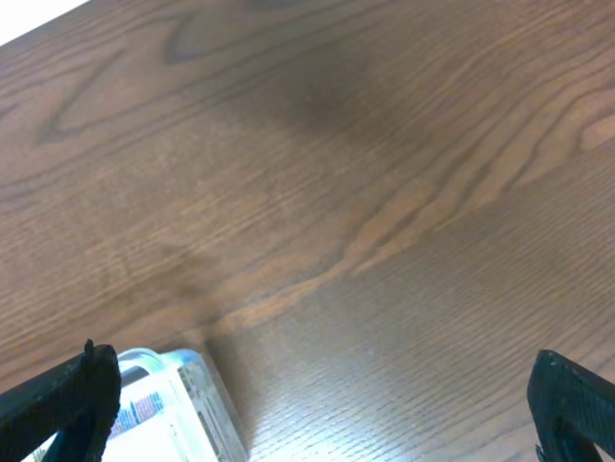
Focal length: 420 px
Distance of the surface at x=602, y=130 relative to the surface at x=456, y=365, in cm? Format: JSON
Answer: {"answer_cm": 23.5}
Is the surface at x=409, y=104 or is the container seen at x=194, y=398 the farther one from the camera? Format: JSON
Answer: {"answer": "surface at x=409, y=104"}
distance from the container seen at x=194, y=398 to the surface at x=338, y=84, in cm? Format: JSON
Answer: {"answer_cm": 27.9}
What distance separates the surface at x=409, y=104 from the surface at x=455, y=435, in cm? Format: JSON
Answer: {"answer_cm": 27.5}
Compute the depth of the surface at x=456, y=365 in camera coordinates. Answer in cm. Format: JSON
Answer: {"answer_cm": 32.7}
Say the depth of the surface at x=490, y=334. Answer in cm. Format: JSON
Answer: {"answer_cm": 32.8}
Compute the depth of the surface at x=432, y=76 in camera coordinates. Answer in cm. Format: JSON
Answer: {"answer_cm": 36.2}
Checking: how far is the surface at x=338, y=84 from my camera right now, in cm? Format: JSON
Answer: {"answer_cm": 36.8}
